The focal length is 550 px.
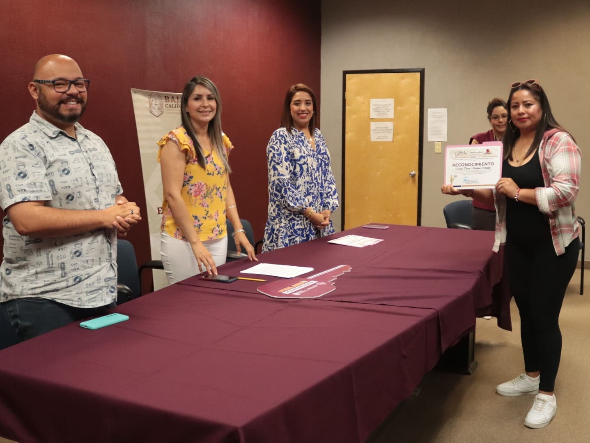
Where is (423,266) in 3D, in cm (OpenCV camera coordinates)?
(57, 20, 247)

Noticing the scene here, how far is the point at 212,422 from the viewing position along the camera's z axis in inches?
43.2

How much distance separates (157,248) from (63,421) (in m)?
2.92

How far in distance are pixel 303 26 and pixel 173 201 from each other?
172 inches

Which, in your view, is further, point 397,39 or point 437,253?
point 397,39

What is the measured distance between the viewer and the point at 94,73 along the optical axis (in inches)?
140

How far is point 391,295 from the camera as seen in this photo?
199cm

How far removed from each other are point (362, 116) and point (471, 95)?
1235 millimetres

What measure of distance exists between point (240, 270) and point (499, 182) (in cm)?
122

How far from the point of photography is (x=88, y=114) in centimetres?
354

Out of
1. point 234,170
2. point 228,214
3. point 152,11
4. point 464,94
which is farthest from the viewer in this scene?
point 464,94

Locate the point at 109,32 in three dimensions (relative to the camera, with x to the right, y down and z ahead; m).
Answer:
(-1.22, -1.25, 3.66)

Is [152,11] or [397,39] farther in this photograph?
[397,39]

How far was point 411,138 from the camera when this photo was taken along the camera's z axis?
6.31 metres

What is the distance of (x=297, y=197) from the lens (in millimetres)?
3145

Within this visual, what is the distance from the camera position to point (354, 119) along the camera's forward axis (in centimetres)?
653

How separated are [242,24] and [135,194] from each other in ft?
6.86

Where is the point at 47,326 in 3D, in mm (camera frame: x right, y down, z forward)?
(-787, 333, 1761)

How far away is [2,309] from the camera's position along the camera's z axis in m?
2.01

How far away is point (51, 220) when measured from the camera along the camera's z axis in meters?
1.67

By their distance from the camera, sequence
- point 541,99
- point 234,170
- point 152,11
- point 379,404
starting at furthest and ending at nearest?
point 234,170 > point 152,11 > point 541,99 > point 379,404

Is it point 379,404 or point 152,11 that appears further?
point 152,11

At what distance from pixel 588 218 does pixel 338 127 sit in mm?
2903
